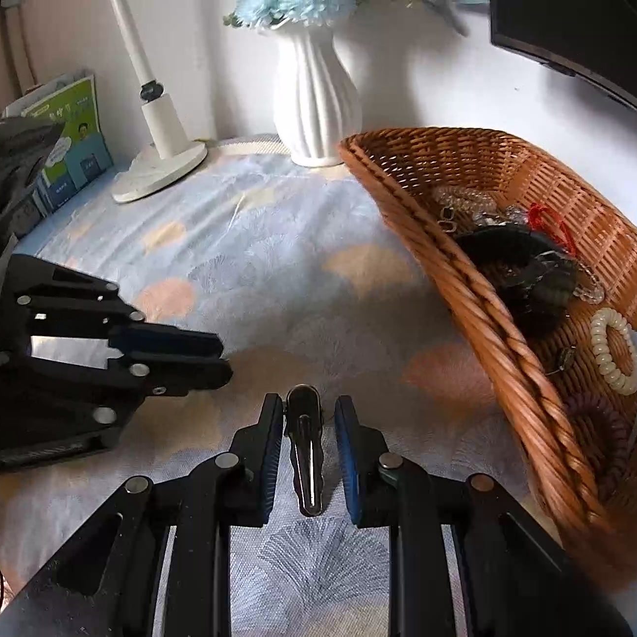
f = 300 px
Guess how far the slim dark metal hair clip is from the lens. No need to be exact. Write numbers in words. -> Eleven centimetres
What's the z-distance of the long wicker basket from the camera? No need to be exact. Write numbers in words. -> Eight centimetres
Could you tell me whether the slim dark metal hair clip would fit into a gap 2.4 centimetres wide? Return a boolean. -> True
how far away is the white lamp from the camera in this shot
No need to be exact. Write numbers in words. -> Thirty-five centimetres
